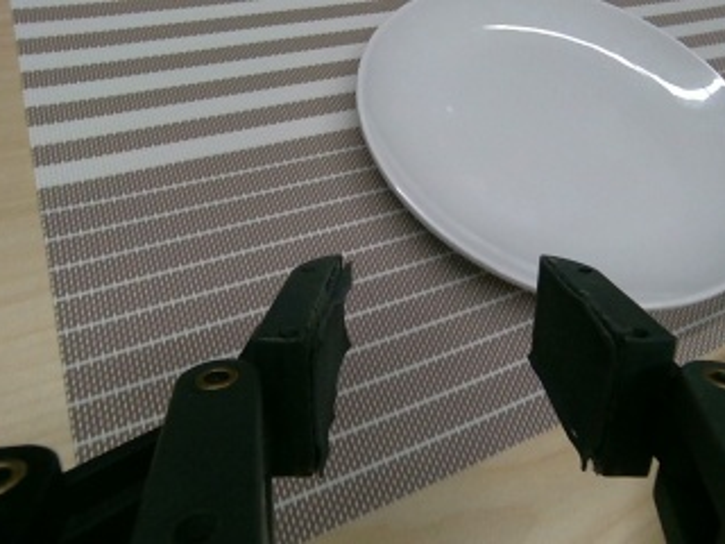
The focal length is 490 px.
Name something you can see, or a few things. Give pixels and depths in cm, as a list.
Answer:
- striped placemat (171,205): 19.9 cm
- white plate (567,125): 24.0 cm

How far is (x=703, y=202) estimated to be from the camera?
21.8 centimetres

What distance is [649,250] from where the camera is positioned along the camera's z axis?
0.202 m

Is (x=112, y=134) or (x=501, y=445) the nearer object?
(x=501, y=445)

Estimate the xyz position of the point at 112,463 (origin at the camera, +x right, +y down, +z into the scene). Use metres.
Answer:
(-0.032, 0.025, 0.066)

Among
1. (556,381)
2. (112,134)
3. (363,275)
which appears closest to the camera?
(556,381)

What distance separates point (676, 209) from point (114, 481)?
0.790 feet

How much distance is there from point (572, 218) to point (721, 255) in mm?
63

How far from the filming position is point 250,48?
24.7 centimetres

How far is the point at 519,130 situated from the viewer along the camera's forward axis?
9.24 inches

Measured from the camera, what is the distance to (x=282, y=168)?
0.212 meters

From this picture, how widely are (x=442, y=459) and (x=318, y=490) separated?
0.041 meters

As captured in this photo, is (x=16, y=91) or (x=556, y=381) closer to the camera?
(x=556, y=381)

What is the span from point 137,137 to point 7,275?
2.86 inches

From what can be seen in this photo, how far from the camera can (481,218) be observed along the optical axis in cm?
20.2

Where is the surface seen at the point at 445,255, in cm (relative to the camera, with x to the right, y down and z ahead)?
(3.4, -0.7, 19.8)

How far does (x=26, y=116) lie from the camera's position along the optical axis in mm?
214

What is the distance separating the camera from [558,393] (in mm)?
89
